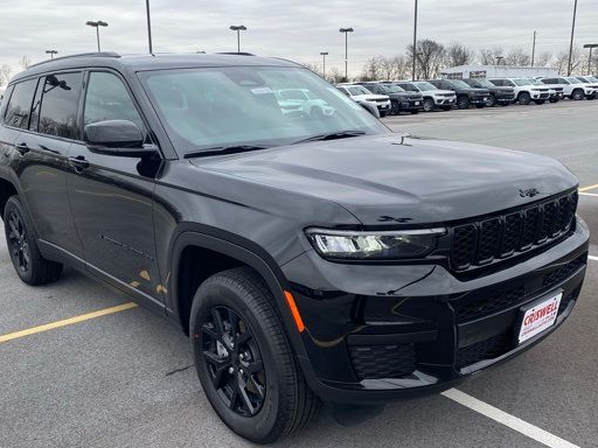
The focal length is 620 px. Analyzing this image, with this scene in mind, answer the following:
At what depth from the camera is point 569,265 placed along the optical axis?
10.2 feet

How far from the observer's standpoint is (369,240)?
242 centimetres

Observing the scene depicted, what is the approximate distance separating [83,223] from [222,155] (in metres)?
1.37

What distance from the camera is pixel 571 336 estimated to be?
4089 mm

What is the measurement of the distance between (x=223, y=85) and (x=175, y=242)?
3.80 ft

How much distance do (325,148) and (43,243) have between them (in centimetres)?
269

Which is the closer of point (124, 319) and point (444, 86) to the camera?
point (124, 319)

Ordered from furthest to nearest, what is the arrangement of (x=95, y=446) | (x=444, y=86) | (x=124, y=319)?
(x=444, y=86) → (x=124, y=319) → (x=95, y=446)

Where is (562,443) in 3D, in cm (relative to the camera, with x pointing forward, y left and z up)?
(290, -123, -103)

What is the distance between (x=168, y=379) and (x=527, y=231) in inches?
85.7

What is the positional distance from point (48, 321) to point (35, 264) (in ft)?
2.58

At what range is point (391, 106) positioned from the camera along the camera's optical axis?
34.7m

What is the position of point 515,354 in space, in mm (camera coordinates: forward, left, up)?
(2803, -976, -588)

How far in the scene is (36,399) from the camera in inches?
135

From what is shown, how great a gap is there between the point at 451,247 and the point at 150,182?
1.65 m

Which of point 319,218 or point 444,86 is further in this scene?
point 444,86

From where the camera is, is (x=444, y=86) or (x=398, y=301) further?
(x=444, y=86)

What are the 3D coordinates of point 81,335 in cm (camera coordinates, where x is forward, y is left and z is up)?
(432, 154, -79)

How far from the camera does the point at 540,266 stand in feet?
9.20

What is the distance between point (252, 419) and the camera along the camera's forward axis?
2.89m

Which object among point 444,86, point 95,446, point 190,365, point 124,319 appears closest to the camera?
point 95,446

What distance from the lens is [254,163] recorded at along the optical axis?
308 centimetres

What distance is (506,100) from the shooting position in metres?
39.0
